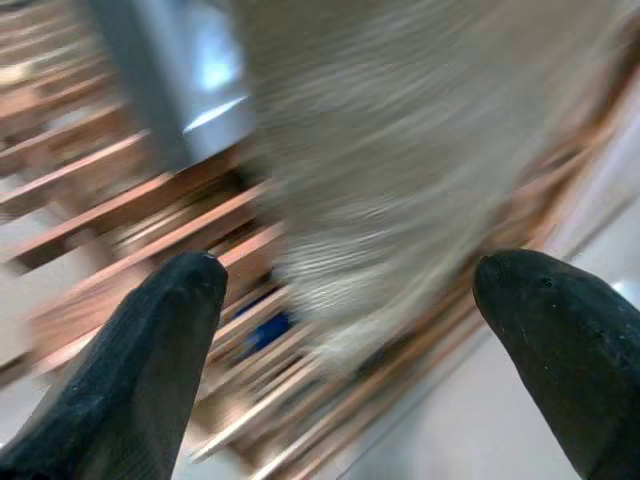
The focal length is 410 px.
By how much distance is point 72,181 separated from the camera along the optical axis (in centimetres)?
23.0

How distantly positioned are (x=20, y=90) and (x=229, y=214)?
240 millimetres

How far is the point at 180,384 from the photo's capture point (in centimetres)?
7.6

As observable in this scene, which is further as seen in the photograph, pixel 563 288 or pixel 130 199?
pixel 130 199

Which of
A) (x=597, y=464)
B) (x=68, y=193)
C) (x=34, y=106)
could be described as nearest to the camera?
(x=597, y=464)

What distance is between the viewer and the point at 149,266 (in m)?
0.175

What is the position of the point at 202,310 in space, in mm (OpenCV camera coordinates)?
(-25, 16, 87)

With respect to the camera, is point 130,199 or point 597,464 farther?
point 130,199

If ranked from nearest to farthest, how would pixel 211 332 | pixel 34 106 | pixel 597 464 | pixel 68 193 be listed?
pixel 597 464 < pixel 211 332 < pixel 68 193 < pixel 34 106

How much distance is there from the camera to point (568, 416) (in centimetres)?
7.2

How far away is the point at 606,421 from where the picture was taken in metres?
0.063

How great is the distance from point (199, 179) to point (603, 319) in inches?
7.64

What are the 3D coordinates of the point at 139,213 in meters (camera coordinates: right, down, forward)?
(-0.095, -0.013, 0.211)

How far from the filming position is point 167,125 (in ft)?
0.611

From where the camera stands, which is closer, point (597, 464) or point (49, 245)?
point (597, 464)

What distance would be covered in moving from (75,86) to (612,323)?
0.351 m

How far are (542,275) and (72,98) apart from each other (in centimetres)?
33.0

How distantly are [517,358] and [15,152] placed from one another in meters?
0.297

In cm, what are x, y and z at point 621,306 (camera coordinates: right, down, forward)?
(4.9, 1.1, 6.6)

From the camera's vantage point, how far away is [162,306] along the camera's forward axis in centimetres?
7.0

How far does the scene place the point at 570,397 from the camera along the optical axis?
71mm

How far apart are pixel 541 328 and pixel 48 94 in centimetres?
34.9

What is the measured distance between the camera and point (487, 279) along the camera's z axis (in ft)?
0.315
